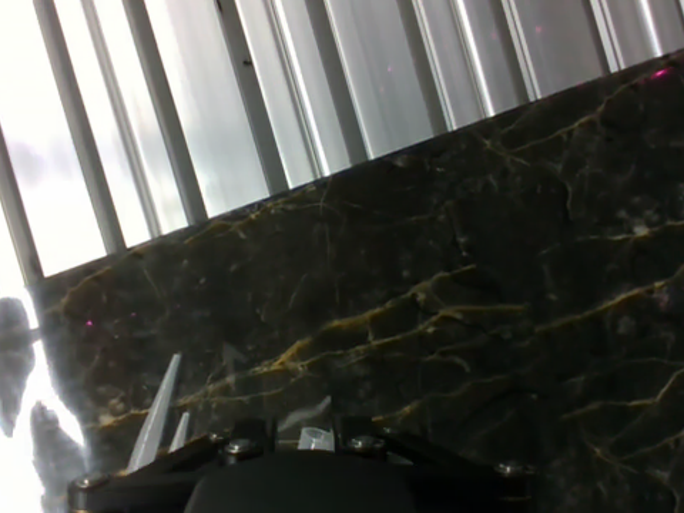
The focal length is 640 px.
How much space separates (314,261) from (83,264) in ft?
0.346

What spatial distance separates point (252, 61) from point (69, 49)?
0.276ft

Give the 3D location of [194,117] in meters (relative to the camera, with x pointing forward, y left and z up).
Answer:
(0.291, 0.067, 0.063)

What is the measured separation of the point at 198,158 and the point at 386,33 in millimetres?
103

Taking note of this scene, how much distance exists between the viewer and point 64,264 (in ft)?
0.950

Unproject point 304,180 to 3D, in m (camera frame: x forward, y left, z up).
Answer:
(0.292, 0.017, 0.035)

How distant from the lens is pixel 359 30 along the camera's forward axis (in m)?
0.292

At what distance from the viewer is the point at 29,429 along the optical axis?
0.289m

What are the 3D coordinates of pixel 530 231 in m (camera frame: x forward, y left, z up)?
(0.294, -0.085, 0.011)

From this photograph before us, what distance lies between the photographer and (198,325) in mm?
290

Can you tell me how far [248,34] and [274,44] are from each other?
1.3cm

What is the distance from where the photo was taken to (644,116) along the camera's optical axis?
295 millimetres

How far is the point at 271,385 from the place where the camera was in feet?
0.956

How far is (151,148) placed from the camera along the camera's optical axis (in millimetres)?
290

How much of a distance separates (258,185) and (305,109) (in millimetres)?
41

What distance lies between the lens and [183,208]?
29.1cm

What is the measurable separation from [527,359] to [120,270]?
0.189m

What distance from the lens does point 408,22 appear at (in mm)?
293
